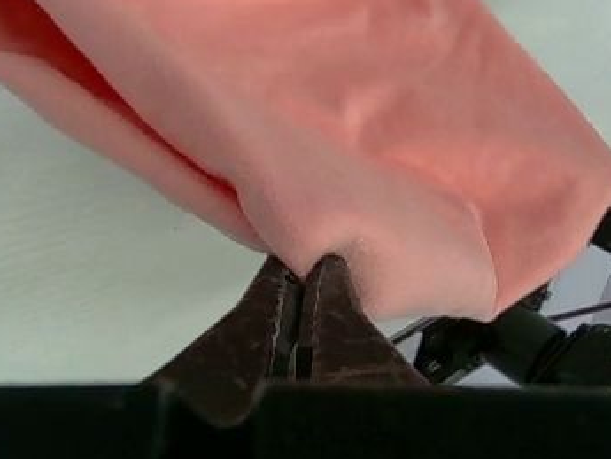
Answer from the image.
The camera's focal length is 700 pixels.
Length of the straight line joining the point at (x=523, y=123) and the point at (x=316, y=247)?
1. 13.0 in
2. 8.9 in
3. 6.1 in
3
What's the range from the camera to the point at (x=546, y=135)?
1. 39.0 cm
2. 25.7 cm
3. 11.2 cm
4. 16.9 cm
2
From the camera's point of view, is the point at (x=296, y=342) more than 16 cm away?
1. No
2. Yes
1
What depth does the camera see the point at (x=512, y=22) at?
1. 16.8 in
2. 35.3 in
1
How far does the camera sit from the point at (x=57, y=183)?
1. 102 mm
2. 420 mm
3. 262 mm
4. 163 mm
3
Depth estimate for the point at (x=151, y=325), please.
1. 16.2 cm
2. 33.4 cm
2
